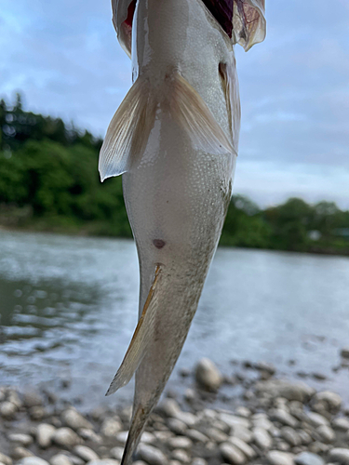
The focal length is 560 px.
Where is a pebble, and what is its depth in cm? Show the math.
Position in the image: (208, 375)
Opposite edges: (200, 360), (216, 390)
Size in the image = sqrt((216 - 200)**2 + (390 - 360)**2) = 34 px
Physical size ~ 14.6 cm
Depth = focal length * physical size / size in the image = 560 * 14.6 / 34 = 240.5 cm
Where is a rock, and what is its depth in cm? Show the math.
Position in the image: (286, 390)
Opposite edges: (256, 385), (313, 393)
Size in the image = sqrt((313 - 256)**2 + (393 - 385)**2) = 58 px
Physical size ~ 24.9 cm
Depth = focal length * physical size / size in the image = 560 * 24.9 / 58 = 240.4 cm
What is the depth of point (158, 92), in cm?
103.3
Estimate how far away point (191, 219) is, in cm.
109.8
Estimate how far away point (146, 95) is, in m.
1.03
